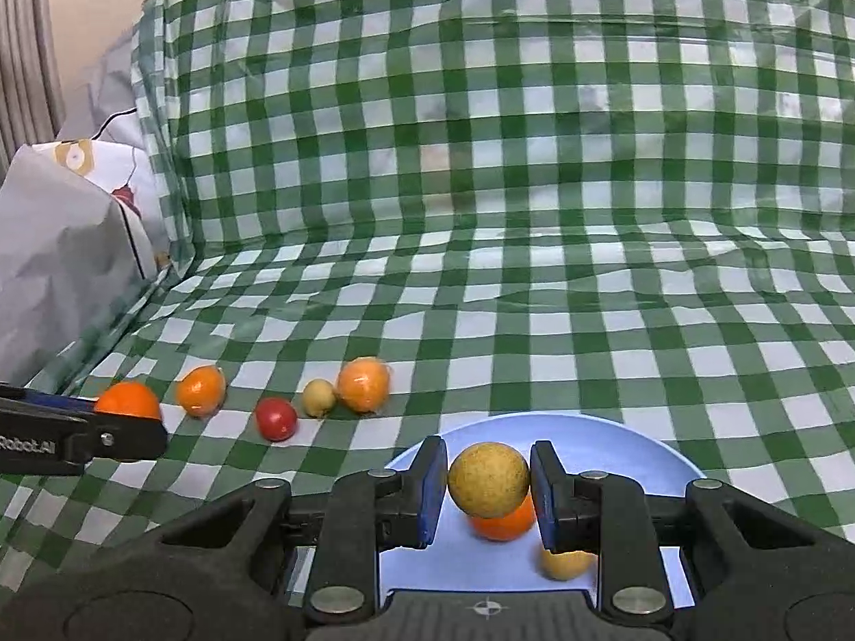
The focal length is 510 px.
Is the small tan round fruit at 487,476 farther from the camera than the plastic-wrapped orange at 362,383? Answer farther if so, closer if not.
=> closer
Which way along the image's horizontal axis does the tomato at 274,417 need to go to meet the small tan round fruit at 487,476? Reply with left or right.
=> right
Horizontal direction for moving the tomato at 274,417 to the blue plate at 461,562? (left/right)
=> right
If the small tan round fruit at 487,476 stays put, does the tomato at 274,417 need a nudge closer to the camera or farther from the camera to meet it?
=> closer
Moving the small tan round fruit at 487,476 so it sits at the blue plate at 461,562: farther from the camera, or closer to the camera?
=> farther
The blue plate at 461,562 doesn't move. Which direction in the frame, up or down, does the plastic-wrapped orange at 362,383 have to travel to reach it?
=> down
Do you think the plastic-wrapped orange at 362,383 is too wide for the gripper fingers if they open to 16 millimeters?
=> yes
